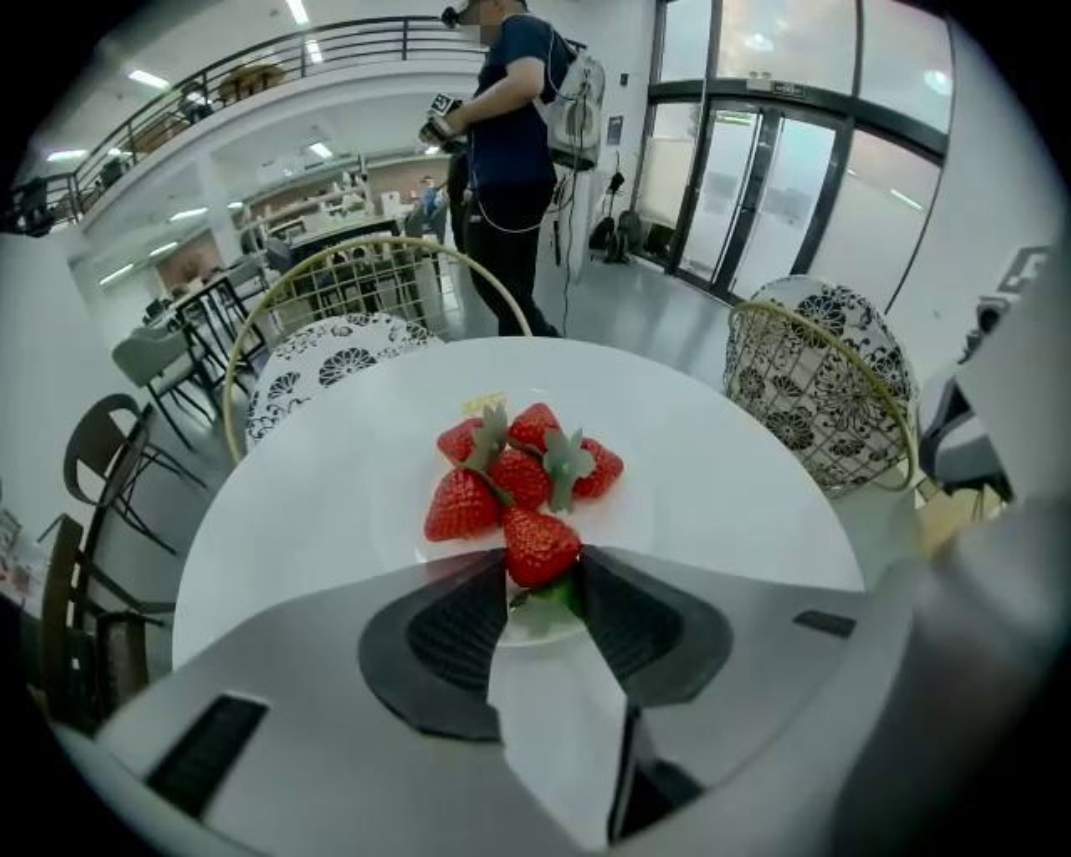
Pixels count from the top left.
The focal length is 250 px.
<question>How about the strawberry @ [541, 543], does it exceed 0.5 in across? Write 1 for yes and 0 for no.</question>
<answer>1</answer>
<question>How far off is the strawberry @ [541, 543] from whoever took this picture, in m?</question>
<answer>0.106</answer>
